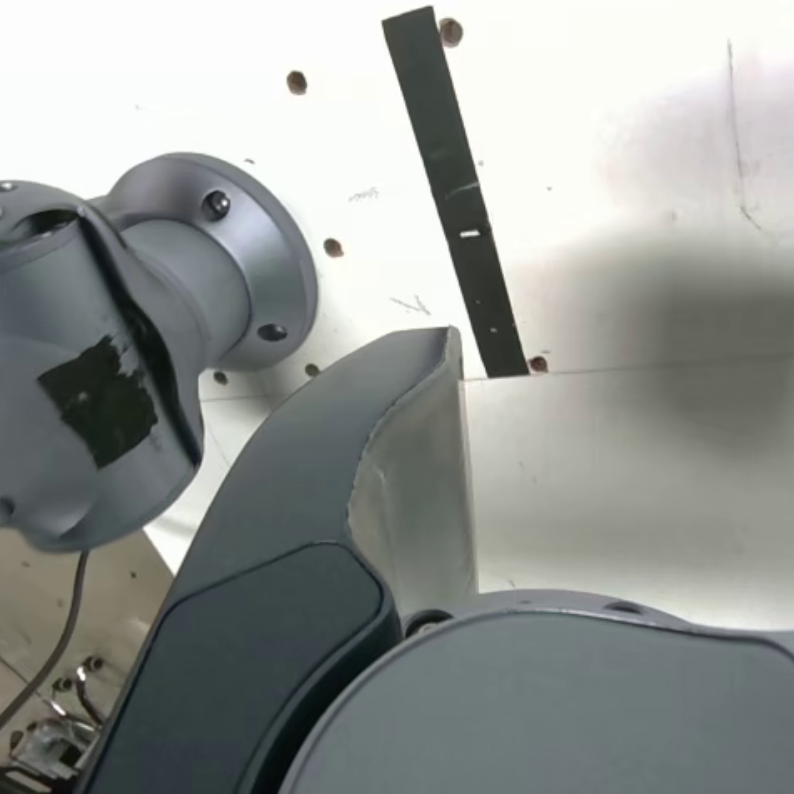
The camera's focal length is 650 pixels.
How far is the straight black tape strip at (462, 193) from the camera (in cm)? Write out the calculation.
Real size ≈ 1.9 cm
Edge pixels: (436, 201), (481, 189)
Apparent size = √((481 - 436)² + (201 - 189)²) = 47 px
Distance from the camera = focal length × real size / apparent size = 650 × 1.9 / 47 = 26.3 cm
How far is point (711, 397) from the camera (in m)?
0.274
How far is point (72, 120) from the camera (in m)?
0.285
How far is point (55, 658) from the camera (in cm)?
231.0
